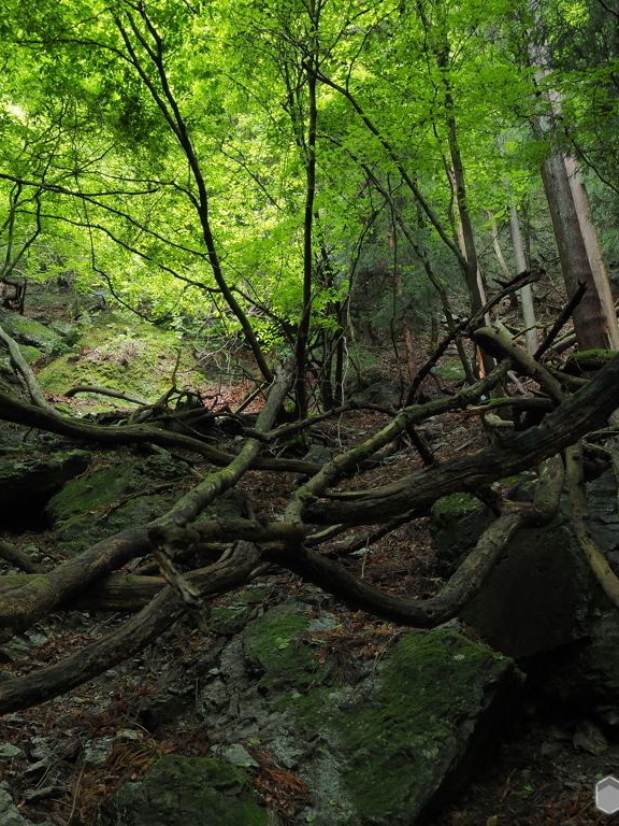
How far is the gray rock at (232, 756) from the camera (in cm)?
359.0
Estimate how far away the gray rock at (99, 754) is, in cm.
382.0
